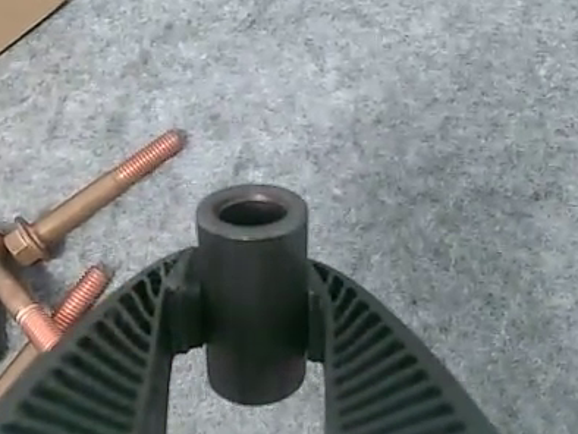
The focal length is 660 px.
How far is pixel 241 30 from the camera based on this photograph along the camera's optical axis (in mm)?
280

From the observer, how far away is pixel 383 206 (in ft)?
0.796

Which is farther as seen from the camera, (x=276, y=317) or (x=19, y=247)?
(x=19, y=247)

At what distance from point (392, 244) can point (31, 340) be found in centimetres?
12.9

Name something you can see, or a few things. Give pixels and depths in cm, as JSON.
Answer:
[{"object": "sleeve", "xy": [250, 311], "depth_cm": 11.7}]

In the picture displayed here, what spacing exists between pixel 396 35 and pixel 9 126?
0.556 ft

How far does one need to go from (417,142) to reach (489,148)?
0.026 meters

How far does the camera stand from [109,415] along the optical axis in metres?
0.090

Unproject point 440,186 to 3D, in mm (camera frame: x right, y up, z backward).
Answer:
(55, 11, -241)

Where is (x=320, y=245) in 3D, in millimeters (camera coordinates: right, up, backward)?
(11, -10, -242)

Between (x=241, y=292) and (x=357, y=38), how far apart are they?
180 mm

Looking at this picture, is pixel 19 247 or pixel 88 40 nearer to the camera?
pixel 19 247

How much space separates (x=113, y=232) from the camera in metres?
0.258

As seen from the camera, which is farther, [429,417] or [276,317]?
[276,317]

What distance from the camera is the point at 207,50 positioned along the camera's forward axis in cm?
28.0

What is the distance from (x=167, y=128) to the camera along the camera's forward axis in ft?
0.886

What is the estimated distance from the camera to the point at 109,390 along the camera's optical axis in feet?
0.306

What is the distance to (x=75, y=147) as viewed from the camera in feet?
0.902
